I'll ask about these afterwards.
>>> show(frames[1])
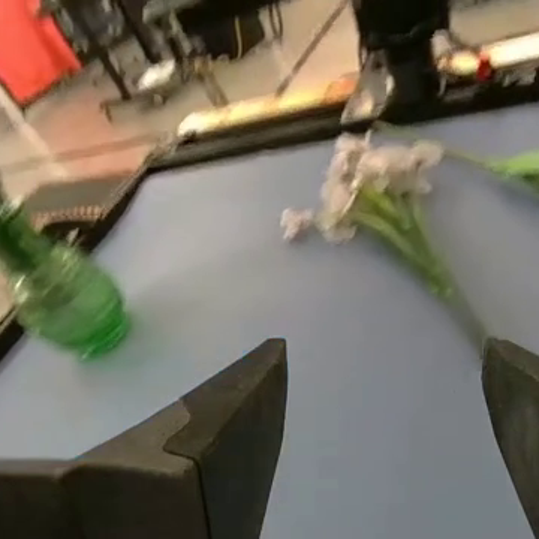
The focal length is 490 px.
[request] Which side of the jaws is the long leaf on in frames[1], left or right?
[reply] Right
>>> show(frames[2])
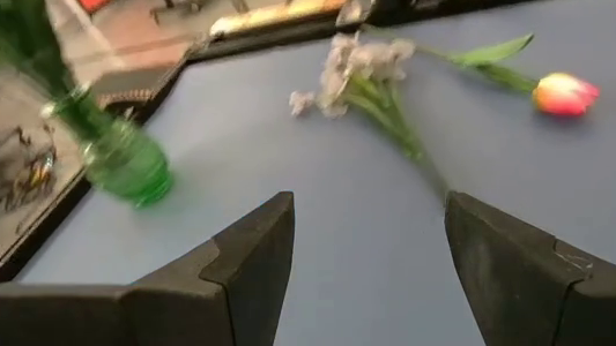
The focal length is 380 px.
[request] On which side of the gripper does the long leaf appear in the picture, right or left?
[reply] Right
